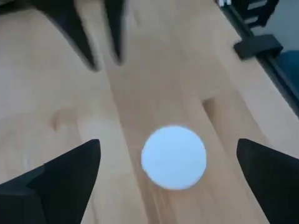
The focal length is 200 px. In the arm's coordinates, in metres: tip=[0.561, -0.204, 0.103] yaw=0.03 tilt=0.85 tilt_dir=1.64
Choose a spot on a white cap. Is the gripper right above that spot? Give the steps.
White cap: at (173, 157)
Going straight down, the gripper lands at: (169, 163)
Gap right in the image ≈ 0.003 m
Gap up in the image ≈ 0.004 m
Image right, in the arm's axes = (cos(yaw), sin(yaw)) = (cos(0.03), sin(0.03)) = (1.000, 0.030)
Image up, in the arm's axes = (-sin(yaw), cos(yaw)) = (-0.030, 1.000)
Move = gap right × image right + gap up × image up = 0.003 × (1.000, 0.030) + 0.004 × (-0.030, 1.000) = (0.003, 0.004) m
Goal = tip + move = (0.561, -0.204) + (0.003, 0.004) = (0.564, -0.200) m
Length of the move = √(0.003² + 0.004²) = 0.005 m
Lined up (within 0.02 m)? 0.005 < 0.02, so yes
